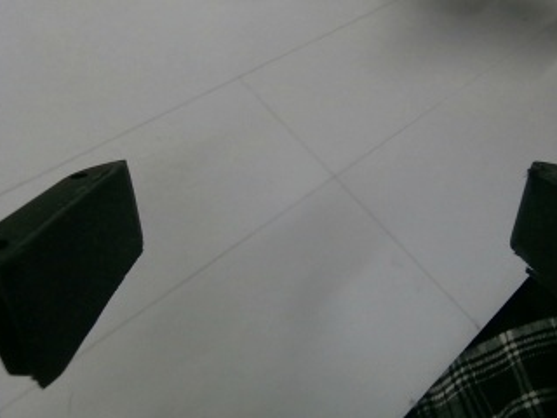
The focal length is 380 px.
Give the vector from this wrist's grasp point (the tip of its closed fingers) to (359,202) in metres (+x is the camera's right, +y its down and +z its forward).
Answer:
(0.033, 0.001, 0.099)

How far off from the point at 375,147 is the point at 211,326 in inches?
5.37

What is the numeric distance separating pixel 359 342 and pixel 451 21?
255 millimetres

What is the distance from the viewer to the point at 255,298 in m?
0.179

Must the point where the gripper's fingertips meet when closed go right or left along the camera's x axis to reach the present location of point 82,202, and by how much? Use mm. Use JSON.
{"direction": "left", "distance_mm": 47}

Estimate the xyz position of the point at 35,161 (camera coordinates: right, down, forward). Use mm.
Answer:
(-128, -25, 206)

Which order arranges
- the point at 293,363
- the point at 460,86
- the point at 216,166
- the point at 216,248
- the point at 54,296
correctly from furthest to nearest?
1. the point at 460,86
2. the point at 216,166
3. the point at 216,248
4. the point at 293,363
5. the point at 54,296

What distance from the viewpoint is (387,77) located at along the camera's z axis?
25.2 centimetres

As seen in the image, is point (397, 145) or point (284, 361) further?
point (397, 145)

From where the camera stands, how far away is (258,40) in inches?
10.26

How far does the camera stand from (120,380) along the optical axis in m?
0.160

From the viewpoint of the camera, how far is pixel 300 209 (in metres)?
0.202

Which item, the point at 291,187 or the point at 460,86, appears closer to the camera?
the point at 291,187

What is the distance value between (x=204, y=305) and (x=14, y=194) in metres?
0.113

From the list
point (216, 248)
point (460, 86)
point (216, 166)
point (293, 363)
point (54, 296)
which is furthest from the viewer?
point (460, 86)

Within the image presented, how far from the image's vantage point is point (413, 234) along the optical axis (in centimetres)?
19.9

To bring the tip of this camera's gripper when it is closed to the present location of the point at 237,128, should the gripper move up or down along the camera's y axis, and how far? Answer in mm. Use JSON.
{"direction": "up", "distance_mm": 43}

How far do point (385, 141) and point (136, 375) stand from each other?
0.586 ft

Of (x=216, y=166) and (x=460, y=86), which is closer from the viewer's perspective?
(x=216, y=166)

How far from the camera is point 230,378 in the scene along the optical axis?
16.2 centimetres

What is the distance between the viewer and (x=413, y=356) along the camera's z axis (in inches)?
6.70

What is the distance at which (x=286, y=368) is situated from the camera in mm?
165

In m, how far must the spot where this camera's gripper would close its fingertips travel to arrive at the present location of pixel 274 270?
0.087

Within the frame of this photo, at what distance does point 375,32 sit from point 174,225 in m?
0.201

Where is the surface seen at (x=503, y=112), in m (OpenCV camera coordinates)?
(0.152, -0.065, 0.244)

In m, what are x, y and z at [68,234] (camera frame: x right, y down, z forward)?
(-0.036, 0.004, 0.068)

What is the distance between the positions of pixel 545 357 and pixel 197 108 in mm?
256
